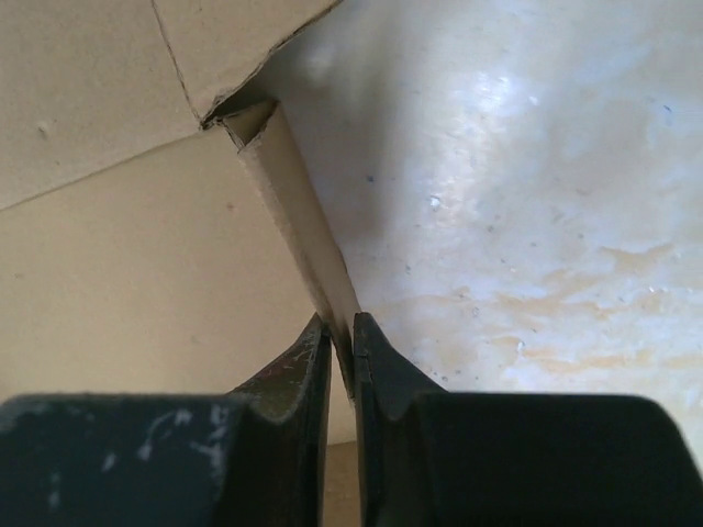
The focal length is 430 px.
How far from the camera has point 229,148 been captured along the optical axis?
15.9 centimetres

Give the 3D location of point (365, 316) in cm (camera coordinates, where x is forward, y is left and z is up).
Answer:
(13.6, -0.4, -1.6)

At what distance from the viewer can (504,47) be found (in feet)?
0.453

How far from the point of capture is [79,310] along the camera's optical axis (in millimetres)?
202

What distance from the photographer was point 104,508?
0.093ft

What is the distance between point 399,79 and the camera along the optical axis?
14.5 centimetres

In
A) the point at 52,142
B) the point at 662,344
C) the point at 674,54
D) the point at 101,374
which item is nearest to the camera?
the point at 674,54

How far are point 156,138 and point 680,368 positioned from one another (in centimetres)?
25.0

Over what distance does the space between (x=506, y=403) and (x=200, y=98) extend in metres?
0.149

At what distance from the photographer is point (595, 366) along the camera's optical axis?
204 millimetres

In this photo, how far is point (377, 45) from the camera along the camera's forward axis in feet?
0.460

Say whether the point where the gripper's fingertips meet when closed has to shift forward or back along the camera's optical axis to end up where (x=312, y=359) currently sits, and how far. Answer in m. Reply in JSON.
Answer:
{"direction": "back", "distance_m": 0.050}

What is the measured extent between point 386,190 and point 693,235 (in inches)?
4.81

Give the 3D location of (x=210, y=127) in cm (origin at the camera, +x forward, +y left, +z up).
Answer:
(15.4, 5.1, 5.0)

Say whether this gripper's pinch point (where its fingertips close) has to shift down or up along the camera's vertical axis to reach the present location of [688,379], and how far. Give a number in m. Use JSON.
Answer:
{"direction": "down", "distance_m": 0.034}

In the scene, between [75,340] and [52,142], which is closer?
[52,142]

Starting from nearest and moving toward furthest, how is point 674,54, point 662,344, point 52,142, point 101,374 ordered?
point 674,54 → point 52,142 → point 662,344 → point 101,374

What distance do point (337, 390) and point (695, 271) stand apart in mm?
165

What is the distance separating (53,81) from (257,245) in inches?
3.55

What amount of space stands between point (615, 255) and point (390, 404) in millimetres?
146

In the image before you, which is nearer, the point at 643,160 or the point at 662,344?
the point at 643,160

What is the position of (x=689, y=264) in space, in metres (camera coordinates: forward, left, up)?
(0.173, -0.138, 0.001)

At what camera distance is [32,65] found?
14.4 centimetres

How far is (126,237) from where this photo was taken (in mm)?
180

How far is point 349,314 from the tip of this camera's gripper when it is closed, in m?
0.014

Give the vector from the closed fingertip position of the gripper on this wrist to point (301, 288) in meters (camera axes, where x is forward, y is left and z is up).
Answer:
(0.039, 0.018, 0.011)
